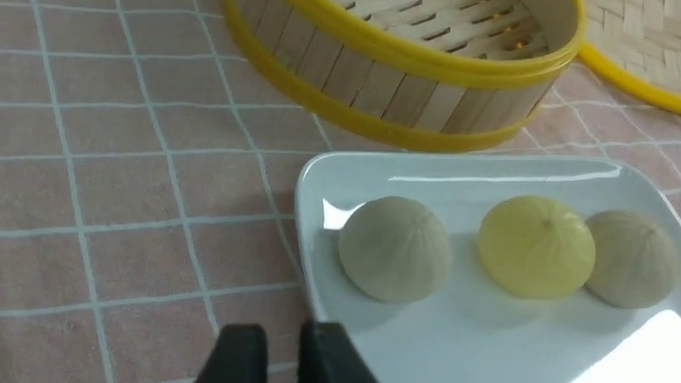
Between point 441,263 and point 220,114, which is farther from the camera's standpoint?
point 220,114

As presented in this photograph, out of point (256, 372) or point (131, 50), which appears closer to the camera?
point (256, 372)

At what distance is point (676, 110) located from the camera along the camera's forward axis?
60.0cm

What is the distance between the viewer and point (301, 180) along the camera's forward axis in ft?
1.295

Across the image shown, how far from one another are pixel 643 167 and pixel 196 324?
1.116 feet

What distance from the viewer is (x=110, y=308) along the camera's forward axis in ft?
1.085

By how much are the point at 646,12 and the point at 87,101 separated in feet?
1.497

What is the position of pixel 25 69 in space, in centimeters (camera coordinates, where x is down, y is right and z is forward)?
(-6.3, -16.1, 40.0)

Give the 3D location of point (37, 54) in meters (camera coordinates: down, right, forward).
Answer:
(-0.072, -0.159, 0.410)

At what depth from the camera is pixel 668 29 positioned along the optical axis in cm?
64.9

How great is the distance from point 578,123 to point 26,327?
0.388 meters

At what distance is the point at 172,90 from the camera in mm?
431

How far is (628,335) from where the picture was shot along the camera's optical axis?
16.99 inches

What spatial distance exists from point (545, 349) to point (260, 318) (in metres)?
0.142

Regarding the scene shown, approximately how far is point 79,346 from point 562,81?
401 mm

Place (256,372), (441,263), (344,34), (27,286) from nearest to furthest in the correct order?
(256,372) < (27,286) < (441,263) < (344,34)

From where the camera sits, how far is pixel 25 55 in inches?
15.97

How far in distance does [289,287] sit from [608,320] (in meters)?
0.171

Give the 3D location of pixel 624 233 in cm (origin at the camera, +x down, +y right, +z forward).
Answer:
(2.0, 13.9, 42.0)

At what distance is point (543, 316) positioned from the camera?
41.7cm

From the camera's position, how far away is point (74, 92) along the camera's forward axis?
40.3 centimetres

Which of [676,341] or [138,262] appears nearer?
[138,262]

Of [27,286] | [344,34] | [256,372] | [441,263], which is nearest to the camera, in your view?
[256,372]
